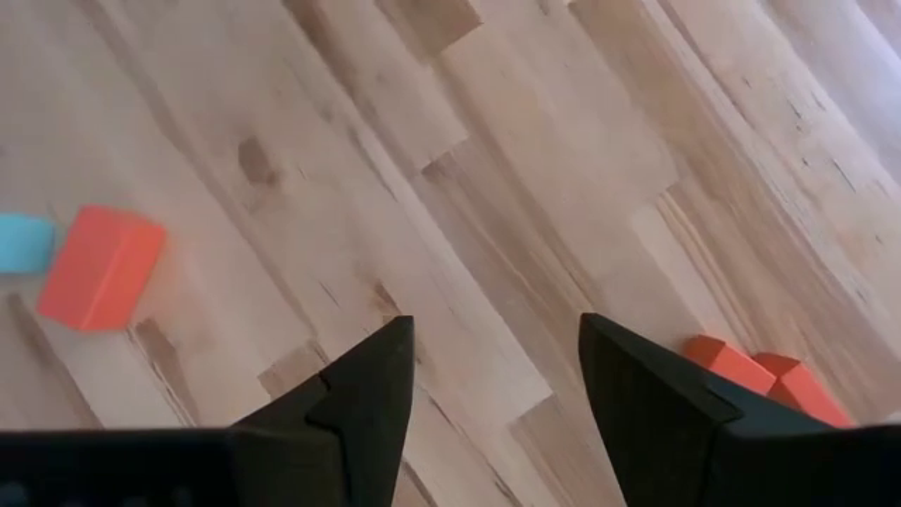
Question: Relative to the gripper, is the cube @ [796, 389] on the left?
Answer: no

Question: How far from the tips of my gripper is the red block @ [107, 255]?
Answer: 22.8 cm

Question: How far off is the cube @ [796, 389] from whoever took this picture?
Answer: 22.2 cm

Question: teleop check: sideways distance from claw to the small cyan-blue block @ [26, 231]?
Answer: left by 24.7 cm

Question: Quick check: fingertips to the small cyan-blue block @ [26, 231], along the approach axis, how far?
Answer: 13.9 cm

Question: What's the image-vertical offset of the cube @ [796, 389] from the gripper's line in the wrist camera?
Answer: down by 8.4 cm

